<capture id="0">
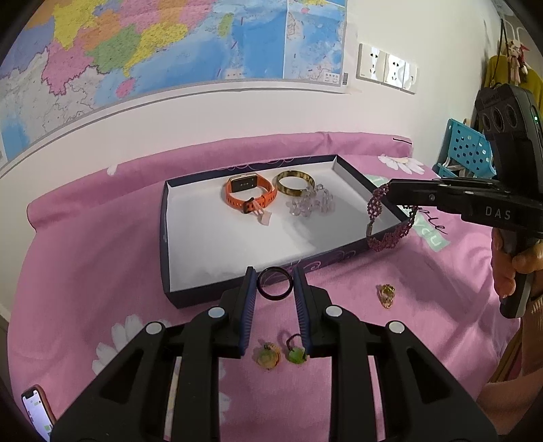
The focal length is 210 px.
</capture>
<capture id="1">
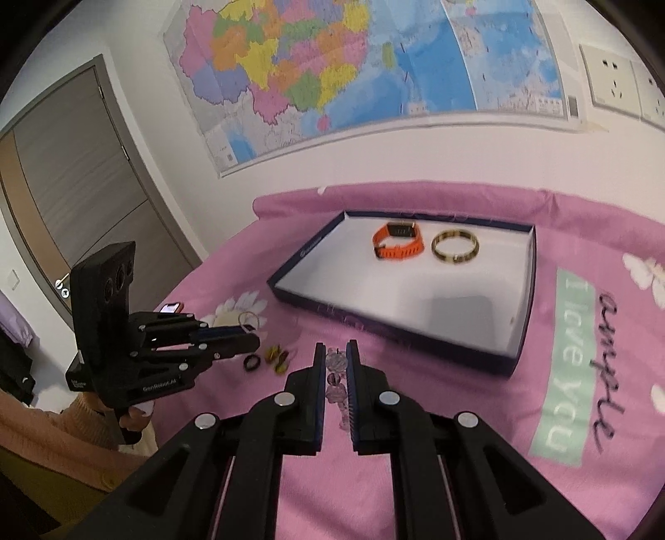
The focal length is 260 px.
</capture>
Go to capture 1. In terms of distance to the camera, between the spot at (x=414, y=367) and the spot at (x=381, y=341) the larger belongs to the spot at (x=381, y=341).
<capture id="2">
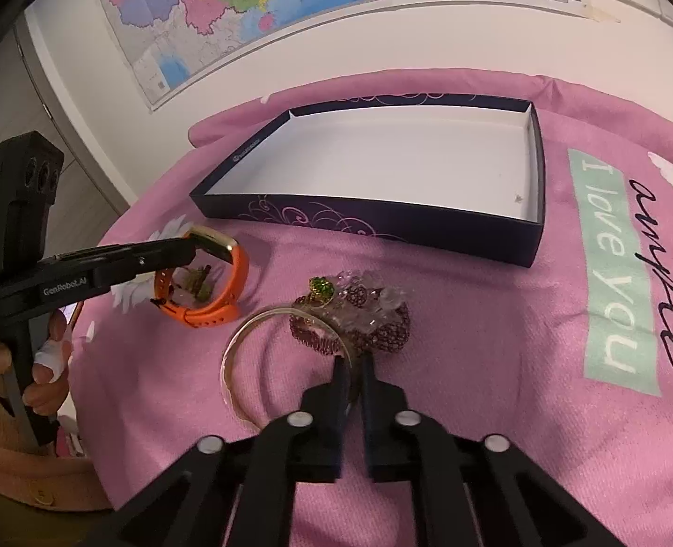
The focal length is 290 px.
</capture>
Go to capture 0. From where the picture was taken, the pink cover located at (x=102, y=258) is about nineteen centimetres away.
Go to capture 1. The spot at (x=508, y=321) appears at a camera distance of nineteen centimetres.
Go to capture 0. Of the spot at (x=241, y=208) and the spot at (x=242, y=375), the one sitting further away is the spot at (x=241, y=208).
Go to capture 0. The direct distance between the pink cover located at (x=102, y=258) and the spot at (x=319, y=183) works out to thirty-four centimetres.
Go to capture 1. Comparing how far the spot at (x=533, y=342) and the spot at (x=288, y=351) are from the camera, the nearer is the spot at (x=533, y=342).
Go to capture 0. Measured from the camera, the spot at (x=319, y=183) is thirty-four centimetres away.
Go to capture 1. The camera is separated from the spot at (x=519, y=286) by twenty-one centimetres.
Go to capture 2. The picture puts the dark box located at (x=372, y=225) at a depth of seventeen centimetres.
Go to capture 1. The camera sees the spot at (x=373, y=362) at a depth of twenty-two centimetres.
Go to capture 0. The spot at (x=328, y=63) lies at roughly thirty-two centimetres from the camera.
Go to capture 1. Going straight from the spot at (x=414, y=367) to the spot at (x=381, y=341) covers four centimetres.
